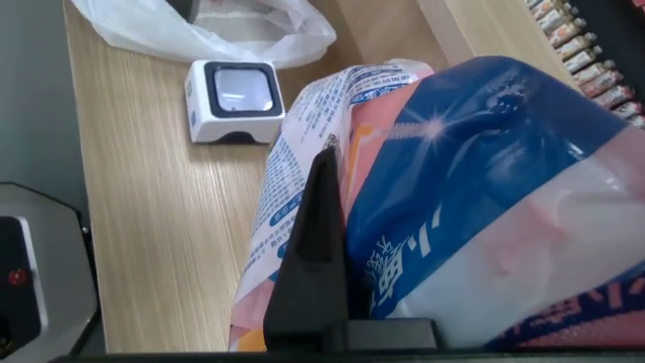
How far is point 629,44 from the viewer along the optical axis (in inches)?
39.21

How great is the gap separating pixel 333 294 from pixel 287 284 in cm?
1.0

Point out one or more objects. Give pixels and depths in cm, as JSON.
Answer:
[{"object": "pouch", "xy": [443, 192], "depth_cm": 6.1}]

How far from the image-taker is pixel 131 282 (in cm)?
32.9

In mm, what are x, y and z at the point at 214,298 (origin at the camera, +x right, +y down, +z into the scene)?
(-119, 134, 359)

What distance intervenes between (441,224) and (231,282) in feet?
1.171

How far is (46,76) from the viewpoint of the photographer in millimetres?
1041

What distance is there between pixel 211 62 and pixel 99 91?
0.445 ft

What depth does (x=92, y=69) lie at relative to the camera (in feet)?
1.299

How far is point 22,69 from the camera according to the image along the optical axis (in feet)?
3.327

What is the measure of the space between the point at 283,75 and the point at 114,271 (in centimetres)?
36.9

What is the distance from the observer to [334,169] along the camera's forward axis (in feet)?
0.328

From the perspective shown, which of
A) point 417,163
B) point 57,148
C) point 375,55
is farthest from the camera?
point 57,148

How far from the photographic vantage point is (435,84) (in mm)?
69

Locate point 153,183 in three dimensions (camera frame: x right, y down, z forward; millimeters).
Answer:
(-194, 7, 377)

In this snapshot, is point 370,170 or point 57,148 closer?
point 370,170

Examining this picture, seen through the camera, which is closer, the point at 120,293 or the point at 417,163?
the point at 417,163

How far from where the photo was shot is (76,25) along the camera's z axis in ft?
1.340
